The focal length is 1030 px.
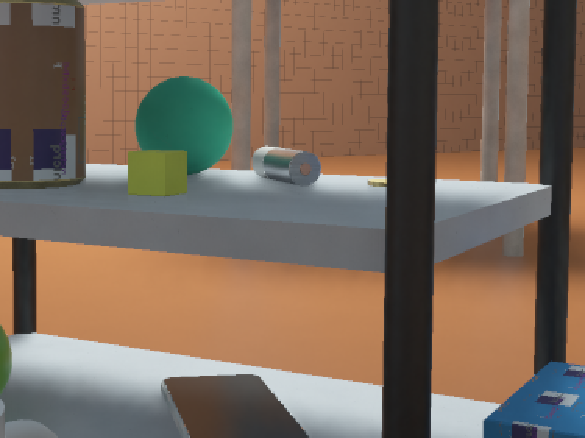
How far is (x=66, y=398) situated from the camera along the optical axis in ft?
2.19

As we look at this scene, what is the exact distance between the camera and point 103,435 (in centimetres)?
59.7

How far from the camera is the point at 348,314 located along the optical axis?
1.04 m

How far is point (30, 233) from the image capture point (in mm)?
501

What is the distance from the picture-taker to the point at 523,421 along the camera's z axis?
46.5cm
